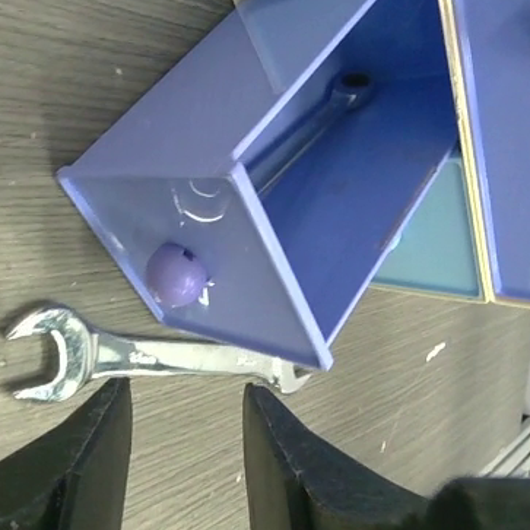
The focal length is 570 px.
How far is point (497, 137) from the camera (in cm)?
20.1
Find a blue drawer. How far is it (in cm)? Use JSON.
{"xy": [248, 194], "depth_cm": 13.4}
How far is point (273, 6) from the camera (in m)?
0.197
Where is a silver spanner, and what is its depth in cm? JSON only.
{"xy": [94, 354], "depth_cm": 20.2}
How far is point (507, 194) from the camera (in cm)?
21.5
